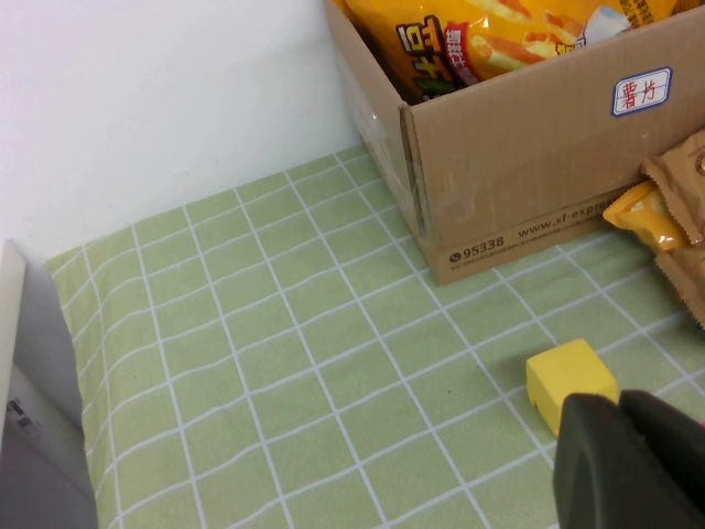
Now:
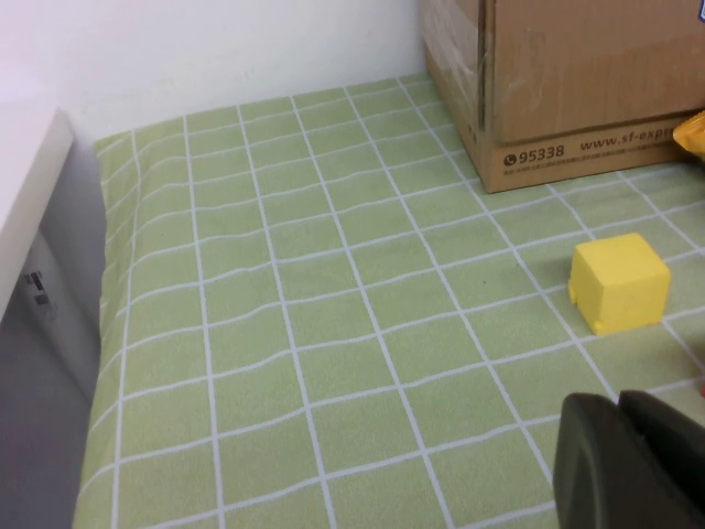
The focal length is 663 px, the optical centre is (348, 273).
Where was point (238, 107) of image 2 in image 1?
[184, 208]
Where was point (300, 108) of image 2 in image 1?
[245, 202]
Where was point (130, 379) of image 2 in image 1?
out of view
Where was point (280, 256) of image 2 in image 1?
[252, 386]
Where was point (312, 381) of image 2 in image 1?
out of view
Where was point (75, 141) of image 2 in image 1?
[28, 264]
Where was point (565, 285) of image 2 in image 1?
[524, 387]
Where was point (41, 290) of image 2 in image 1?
[22, 414]
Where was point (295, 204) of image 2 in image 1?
[258, 320]
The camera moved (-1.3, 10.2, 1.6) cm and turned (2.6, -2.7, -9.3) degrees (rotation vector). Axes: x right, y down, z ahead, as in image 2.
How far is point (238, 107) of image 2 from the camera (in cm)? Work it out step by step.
In image 1: (184, 208)
Lens distortion: small
With the camera's turn undone = (184, 208) rotated by (-2.6, 2.7, 9.3) degrees = (227, 216)
Parallax in y = 216 − 107 = 109 px
Pixels from centre = 216 − 273 = -57 px
Depth = (focal length × move down − pixels from centre × move ahead) ÷ parallax = (663 × 10.2 − (-57) × 1.6) ÷ 109 = (6762.6 − (-91.2)) ÷ 109 = 6853.8 ÷ 109 = 62.9 cm
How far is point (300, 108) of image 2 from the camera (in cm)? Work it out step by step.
In image 1: (245, 202)
Lens distortion: small
With the camera's turn undone = (245, 202) rotated by (-2.6, 2.7, 9.3) degrees = (287, 219)
Parallax in y = 219 − 108 = 111 px
Pixels from centre = 219 − 273 = -54 px
Depth = (focal length × move down − pixels from centre × move ahead) ÷ parallax = (663 × 10.2 − (-54) × 1.6) ÷ 111 = (6762.6 − (-86.4)) ÷ 111 = 6849 ÷ 111 = 61.7 cm
